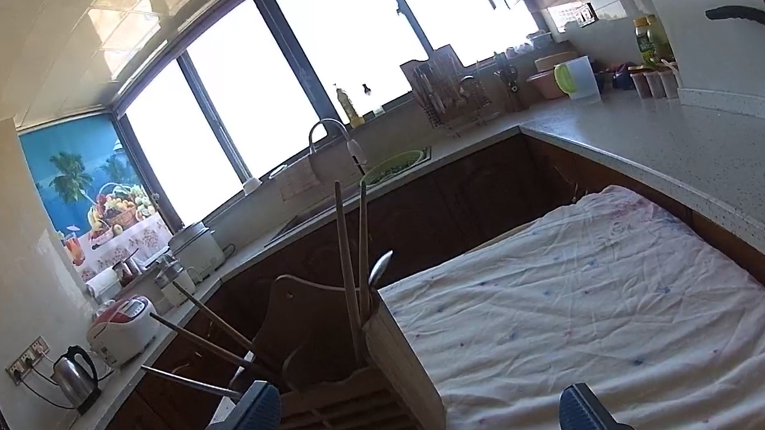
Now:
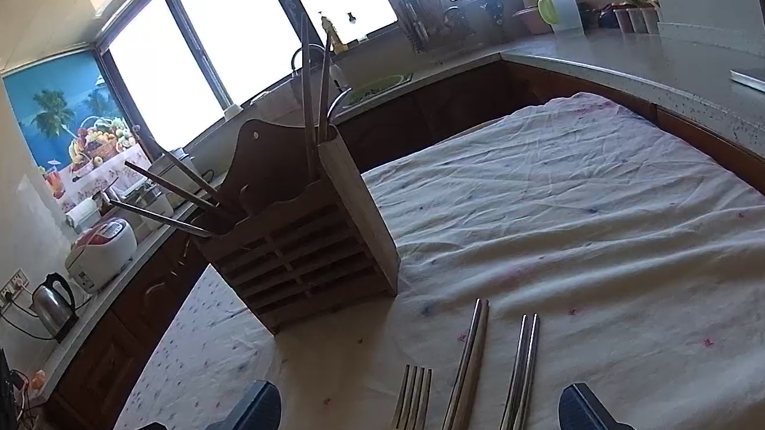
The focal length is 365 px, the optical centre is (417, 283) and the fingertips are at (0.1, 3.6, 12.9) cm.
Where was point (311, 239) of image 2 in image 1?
[361, 415]
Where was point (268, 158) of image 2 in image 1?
[305, 320]
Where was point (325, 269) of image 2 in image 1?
out of view
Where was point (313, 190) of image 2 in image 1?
[361, 377]
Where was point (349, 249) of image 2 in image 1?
[400, 423]
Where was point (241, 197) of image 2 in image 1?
[283, 373]
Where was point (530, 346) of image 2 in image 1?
out of view
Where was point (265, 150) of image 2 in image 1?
[302, 311]
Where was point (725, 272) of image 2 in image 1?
out of view
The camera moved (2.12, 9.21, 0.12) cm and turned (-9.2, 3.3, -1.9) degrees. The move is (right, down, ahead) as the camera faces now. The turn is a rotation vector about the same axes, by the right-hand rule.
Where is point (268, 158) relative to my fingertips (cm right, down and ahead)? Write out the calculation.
In image 1: (305, 320)
Lens distortion: too large to triangulate
Depth by eye ≈ 29.8 cm
Right of the camera ≈ -13.5 cm
Down from the camera ≈ -11.3 cm
From the fingertips = (right, down, depth) - fingertips = (-13.5, -11.3, 29.8) - (0.1, 3.6, 12.9) = (-13.6, -14.9, 16.9) cm
Between the fingers? no
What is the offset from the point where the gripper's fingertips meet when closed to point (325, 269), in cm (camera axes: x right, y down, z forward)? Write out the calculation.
In image 1: out of view, so can't triangulate
Depth by eye ≈ 29.9 cm
Right of the camera ≈ -7.7 cm
Down from the camera ≈ -1.1 cm
From the fingertips = (right, down, depth) - fingertips = (-7.7, -1.1, 29.9) - (0.1, 3.6, 12.9) = (-7.8, -4.7, 17.0) cm
Between the fingers? no
